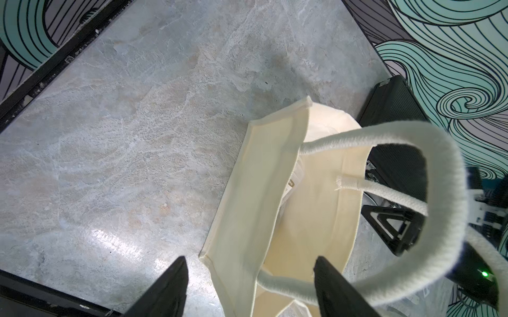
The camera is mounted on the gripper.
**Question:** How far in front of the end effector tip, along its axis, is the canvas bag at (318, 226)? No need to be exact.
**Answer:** 13 cm

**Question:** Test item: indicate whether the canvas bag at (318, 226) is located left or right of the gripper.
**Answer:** right

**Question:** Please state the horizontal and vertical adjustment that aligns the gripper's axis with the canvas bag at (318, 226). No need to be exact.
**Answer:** right: 10 cm, then down: 10 cm

